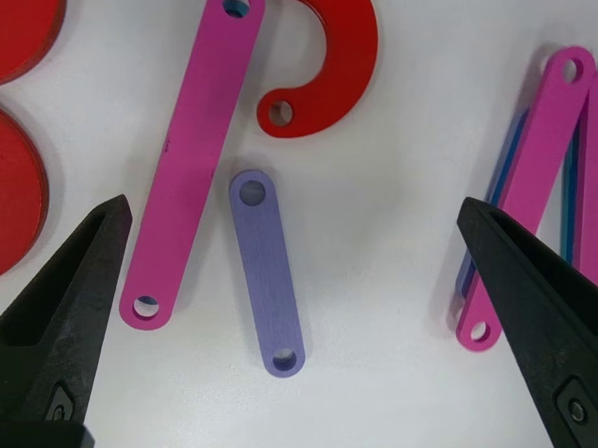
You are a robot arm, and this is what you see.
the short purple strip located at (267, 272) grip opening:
0.02 m
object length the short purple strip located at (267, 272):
0.09 m
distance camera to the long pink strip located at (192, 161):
0.15 m
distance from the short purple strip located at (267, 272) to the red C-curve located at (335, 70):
0.08 m
